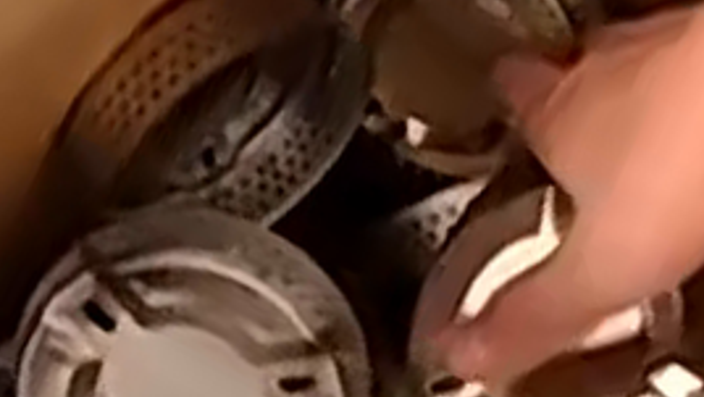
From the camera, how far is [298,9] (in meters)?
0.569

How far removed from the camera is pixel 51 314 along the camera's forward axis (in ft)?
1.871

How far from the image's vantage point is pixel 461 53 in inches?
27.13

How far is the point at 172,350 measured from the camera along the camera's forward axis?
571 millimetres

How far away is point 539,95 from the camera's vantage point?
0.530 metres

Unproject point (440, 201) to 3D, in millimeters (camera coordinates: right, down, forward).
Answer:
(30, 1, 628)

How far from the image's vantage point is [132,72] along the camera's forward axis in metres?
0.553

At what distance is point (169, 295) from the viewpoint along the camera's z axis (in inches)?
23.26

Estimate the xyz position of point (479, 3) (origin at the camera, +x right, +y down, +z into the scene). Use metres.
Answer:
(0.048, -0.073, 0.691)

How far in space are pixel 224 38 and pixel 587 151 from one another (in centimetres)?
13.3

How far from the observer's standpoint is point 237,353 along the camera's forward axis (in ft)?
1.900

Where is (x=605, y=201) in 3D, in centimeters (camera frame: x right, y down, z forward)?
(6.3, 0.1, 45.8)

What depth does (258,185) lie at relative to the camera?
25.36 inches
